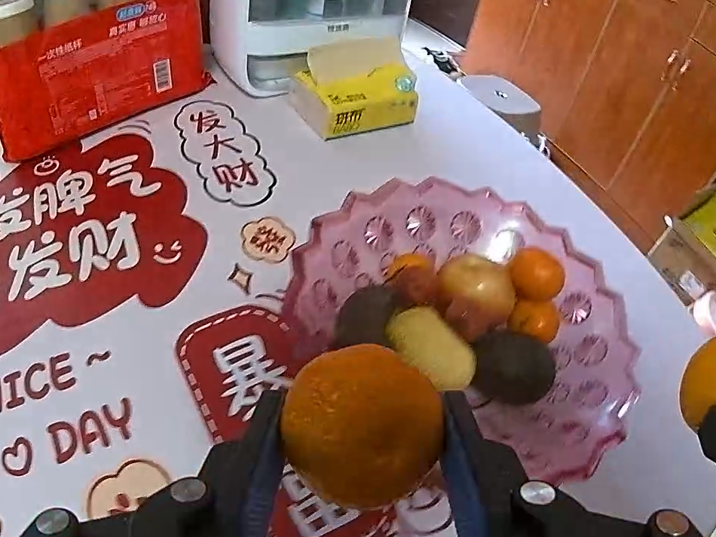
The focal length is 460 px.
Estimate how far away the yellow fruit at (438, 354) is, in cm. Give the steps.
Physical size: about 6.8 cm
Endpoints: (397, 313), (469, 384)
Size in the image = sqrt((469 - 397)^2 + (384 - 313)^2) = 101 px
Distance from the camera = focal length * physical size / size in the image = 460 * 6.8 / 101 = 31.0 cm
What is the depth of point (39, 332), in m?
0.319
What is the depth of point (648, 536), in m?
0.061
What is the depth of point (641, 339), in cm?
41.9
